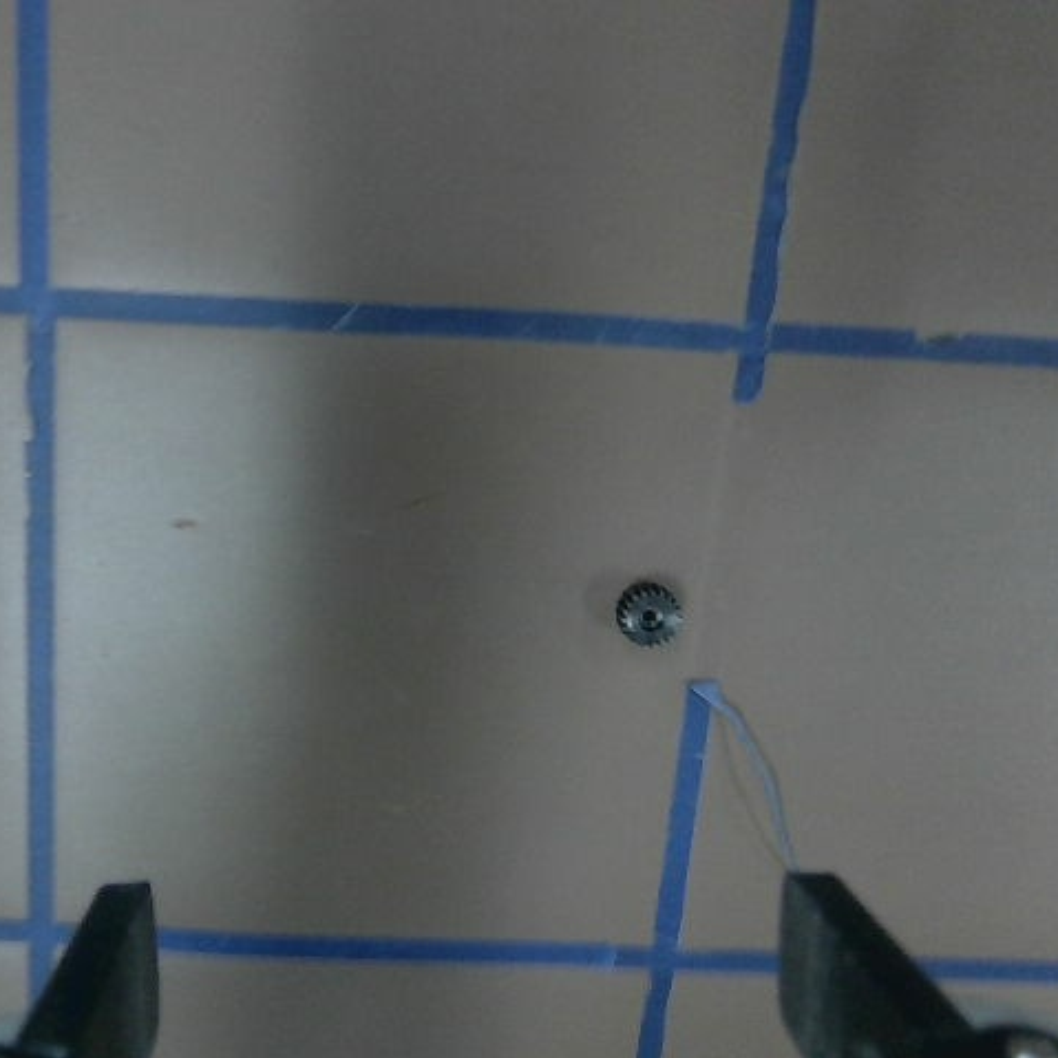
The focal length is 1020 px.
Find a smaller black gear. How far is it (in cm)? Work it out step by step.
Pixel: (648, 608)
Edge pixels: (617, 614), (683, 614)
Apparent size = 683 - 617 = 66 px
True size ≈ 2.4 cm
Depth = focal length × true size / apparent size = 1020 × 2.4 / 66 = 37.1 cm
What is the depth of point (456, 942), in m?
0.400
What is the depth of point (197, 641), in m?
0.372
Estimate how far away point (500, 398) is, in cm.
35.2
